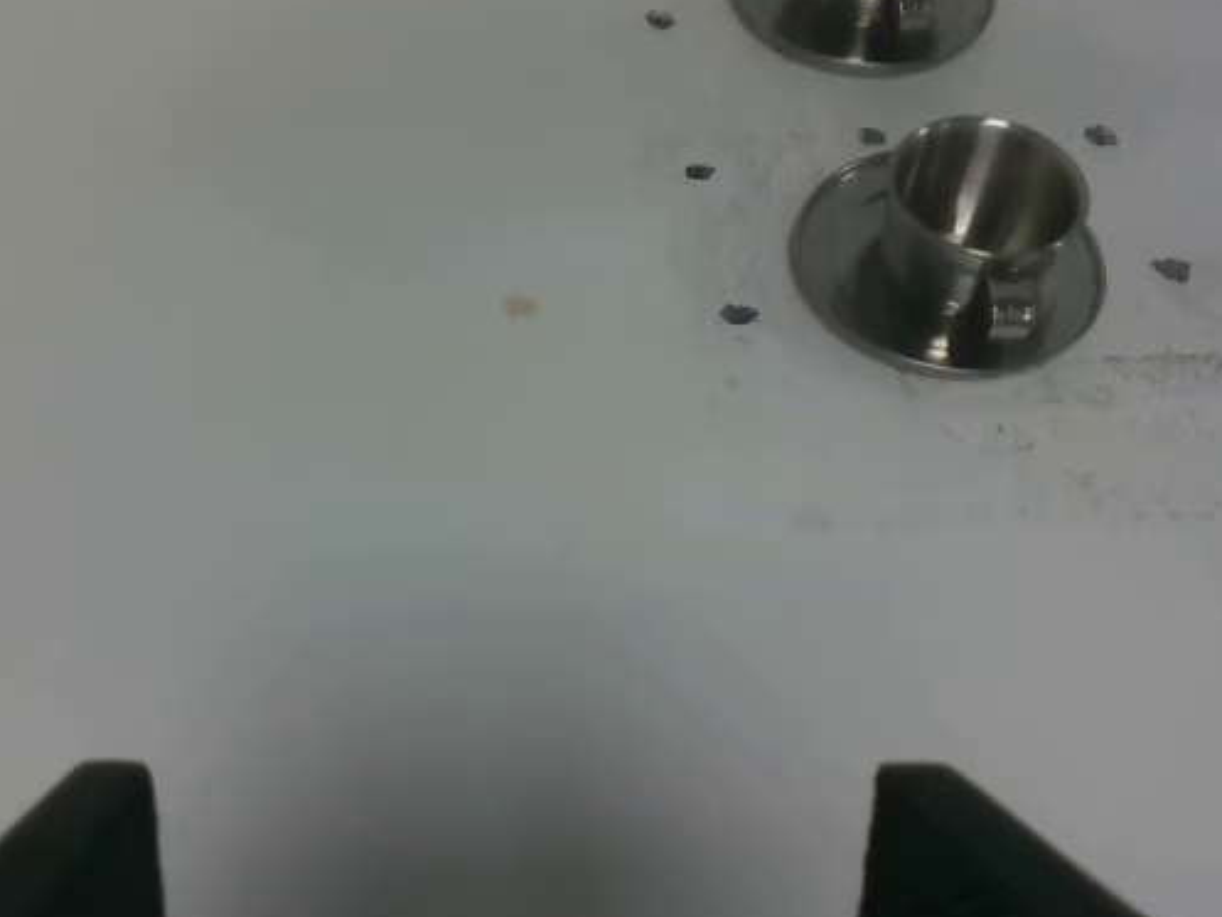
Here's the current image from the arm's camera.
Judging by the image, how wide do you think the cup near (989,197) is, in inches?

Approx. 2.1in.

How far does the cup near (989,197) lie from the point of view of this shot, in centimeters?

Approx. 46.1cm.

